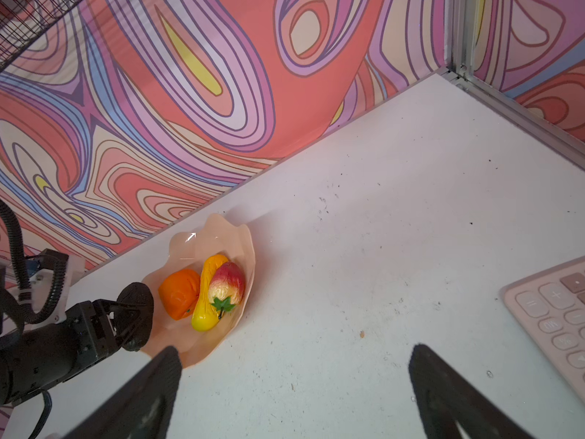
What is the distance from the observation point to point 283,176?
21.42 inches

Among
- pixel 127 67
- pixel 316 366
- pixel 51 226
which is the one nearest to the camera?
pixel 316 366

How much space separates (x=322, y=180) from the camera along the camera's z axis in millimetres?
485

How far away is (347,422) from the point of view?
27.5 centimetres

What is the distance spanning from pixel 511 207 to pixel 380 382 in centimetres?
25.9

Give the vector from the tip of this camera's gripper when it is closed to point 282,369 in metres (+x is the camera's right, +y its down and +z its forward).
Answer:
(-0.013, 0.141, 0.241)

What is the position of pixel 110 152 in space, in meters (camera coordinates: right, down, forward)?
(-0.394, -0.135, 0.531)

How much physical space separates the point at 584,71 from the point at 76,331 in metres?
0.69

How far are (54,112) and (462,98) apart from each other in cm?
75.0

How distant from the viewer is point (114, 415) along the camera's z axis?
0.06 m

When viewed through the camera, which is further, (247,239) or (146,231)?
(146,231)

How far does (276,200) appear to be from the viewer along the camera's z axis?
51.5 centimetres

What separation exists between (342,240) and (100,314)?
1.104ft

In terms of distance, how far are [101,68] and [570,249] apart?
712mm

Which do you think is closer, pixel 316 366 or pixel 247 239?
pixel 316 366

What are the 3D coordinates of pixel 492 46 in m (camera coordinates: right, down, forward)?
(0.353, -0.286, 0.435)

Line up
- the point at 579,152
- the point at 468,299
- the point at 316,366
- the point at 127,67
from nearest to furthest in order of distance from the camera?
the point at 468,299 → the point at 316,366 → the point at 579,152 → the point at 127,67

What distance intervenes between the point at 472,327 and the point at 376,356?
109mm

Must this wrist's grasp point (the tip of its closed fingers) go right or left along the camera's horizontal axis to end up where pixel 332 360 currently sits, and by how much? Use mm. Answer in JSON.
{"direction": "right", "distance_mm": 52}

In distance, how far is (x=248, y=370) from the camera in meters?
0.36

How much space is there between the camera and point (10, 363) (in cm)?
22.8

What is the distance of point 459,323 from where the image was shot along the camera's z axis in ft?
0.91

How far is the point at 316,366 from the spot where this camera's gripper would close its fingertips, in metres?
0.26

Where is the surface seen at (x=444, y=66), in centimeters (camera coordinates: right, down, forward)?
(32.0, -30.0, 51.8)

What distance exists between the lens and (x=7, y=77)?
41.4 cm

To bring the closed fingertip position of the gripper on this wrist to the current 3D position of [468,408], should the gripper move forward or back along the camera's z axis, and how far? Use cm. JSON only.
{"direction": "back", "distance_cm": 3.0}

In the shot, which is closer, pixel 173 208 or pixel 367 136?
pixel 367 136
